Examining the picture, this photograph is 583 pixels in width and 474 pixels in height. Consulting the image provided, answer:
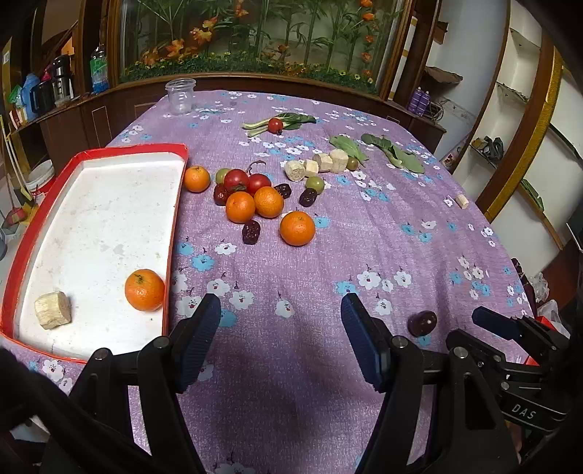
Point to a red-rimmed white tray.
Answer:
(175, 204)

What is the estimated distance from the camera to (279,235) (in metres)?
0.244

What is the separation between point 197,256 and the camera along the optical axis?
8.26 inches

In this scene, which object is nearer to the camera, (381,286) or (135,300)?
(135,300)

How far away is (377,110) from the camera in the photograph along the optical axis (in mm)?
1318

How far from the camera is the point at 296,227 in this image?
223 millimetres

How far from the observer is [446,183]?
17.45 inches

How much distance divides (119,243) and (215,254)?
110mm

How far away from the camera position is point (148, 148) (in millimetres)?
281

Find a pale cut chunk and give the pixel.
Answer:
(53, 310)

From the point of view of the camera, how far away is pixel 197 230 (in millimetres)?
233

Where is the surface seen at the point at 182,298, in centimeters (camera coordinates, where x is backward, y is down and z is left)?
(-17.8, 5.2, 8.5)

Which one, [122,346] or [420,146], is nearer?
[122,346]

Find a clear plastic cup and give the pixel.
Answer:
(180, 96)

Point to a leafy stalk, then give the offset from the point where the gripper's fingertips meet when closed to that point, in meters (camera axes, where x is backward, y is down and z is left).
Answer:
[293,120], offset (-0.338, -0.310, -0.030)

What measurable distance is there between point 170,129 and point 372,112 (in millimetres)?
1463

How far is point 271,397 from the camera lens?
0.442 ft

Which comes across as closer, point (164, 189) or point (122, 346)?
point (122, 346)

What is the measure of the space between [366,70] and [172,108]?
139.7 cm

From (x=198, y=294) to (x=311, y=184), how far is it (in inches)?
7.88

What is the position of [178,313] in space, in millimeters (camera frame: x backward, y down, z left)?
(-168, 62, 86)
